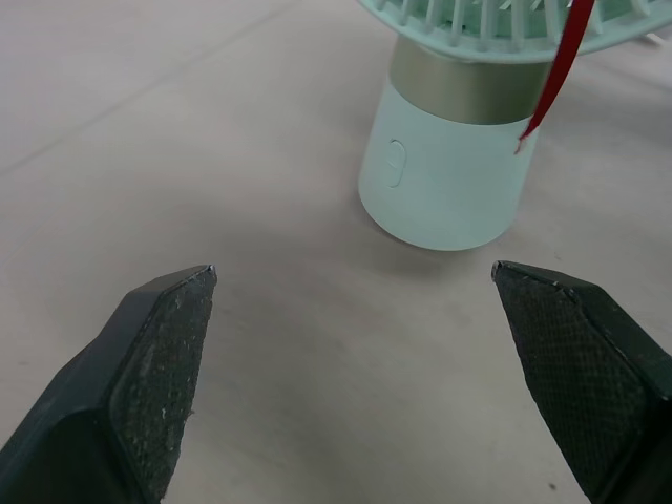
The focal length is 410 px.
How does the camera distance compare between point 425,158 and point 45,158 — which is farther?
point 45,158

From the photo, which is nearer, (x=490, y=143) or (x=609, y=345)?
(x=609, y=345)

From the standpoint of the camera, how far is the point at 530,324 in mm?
87

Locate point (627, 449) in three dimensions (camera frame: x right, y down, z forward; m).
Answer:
(0.043, 0.030, 0.061)

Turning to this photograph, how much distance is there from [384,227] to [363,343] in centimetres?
6.0

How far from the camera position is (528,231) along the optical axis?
0.219 m

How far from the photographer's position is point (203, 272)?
9.2cm

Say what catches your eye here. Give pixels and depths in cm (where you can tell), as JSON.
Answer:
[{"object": "oval button", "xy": [393, 166], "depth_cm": 18.4}, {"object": "thin red strip", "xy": [555, 72]}]

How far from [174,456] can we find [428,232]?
146mm

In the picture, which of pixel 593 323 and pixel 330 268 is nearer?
pixel 593 323

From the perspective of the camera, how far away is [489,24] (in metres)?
0.115

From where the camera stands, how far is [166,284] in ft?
0.260

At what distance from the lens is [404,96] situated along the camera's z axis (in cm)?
16.5

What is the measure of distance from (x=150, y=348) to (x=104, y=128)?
237 millimetres

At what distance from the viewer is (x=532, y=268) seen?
0.093m

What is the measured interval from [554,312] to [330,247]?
136 mm

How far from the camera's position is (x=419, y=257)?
0.205 m

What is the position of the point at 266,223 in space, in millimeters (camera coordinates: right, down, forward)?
(-36, -14, 210)
